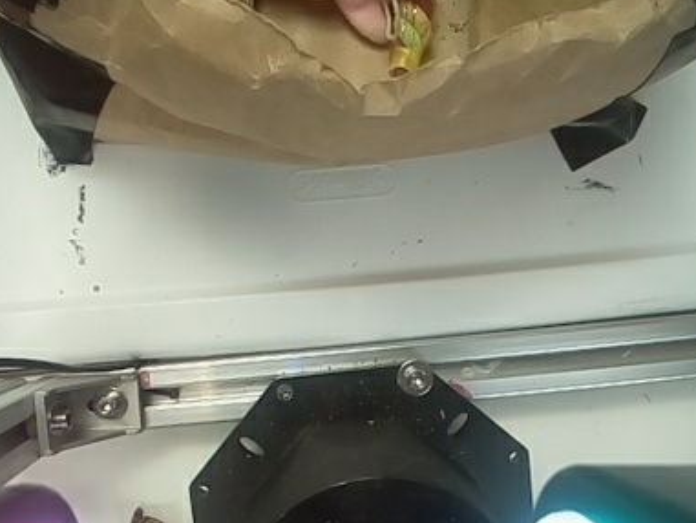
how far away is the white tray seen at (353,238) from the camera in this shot Approximately 0.299 m.
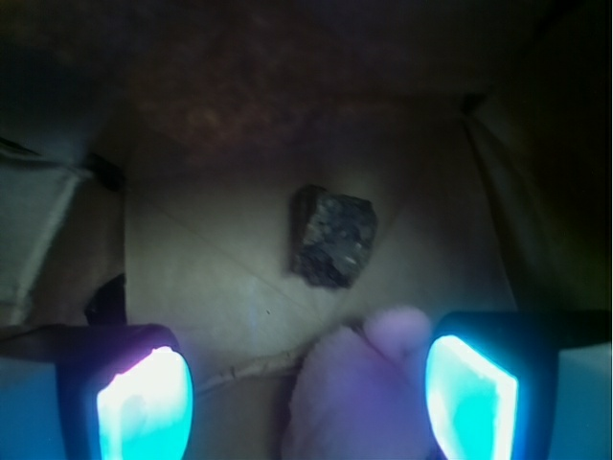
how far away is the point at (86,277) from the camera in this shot Approximately 0.126 m.
